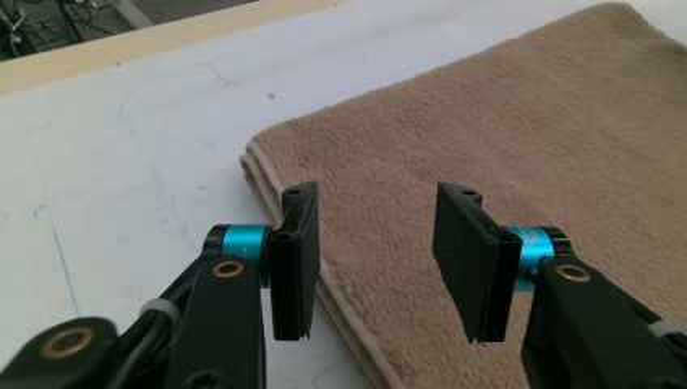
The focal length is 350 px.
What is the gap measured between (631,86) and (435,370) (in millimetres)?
249

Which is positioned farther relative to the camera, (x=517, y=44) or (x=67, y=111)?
(x=517, y=44)

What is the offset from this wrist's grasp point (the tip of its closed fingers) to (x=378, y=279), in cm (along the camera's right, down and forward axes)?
(0.5, 2.8, 3.4)

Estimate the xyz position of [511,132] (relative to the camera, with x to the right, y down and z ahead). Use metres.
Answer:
(0.099, -0.037, 0.208)

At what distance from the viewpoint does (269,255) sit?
7.6cm

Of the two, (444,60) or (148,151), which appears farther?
(444,60)

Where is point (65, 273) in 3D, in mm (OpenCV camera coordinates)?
(-131, 37, 164)

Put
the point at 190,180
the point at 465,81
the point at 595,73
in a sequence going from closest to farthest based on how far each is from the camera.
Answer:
the point at 190,180
the point at 465,81
the point at 595,73

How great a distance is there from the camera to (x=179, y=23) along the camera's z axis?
305 millimetres

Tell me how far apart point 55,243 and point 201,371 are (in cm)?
17.6

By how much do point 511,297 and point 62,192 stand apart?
224mm

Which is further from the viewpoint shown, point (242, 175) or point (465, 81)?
point (465, 81)

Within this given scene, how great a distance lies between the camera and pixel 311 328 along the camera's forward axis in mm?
156

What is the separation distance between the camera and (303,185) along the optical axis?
102 millimetres

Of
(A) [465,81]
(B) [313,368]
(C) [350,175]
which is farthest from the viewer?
(A) [465,81]

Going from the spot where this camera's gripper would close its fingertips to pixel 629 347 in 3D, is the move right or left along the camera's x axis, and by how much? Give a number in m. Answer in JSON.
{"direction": "right", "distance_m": 0.033}

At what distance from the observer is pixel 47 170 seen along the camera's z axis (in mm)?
199

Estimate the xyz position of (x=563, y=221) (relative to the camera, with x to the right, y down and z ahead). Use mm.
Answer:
(108, 13, 171)

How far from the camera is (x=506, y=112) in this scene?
21.7 cm

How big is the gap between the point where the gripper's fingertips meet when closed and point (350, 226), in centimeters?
5.0

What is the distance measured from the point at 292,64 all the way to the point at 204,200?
0.139m

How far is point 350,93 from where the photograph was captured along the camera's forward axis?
259mm

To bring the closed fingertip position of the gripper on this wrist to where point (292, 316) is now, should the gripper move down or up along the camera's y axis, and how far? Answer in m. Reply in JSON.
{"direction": "down", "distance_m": 0.020}

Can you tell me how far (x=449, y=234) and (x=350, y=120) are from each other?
0.397 ft

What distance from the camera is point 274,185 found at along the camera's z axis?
17.1cm

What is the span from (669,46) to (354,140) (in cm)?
28.3

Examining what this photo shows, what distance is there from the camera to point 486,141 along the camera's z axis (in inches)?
7.95
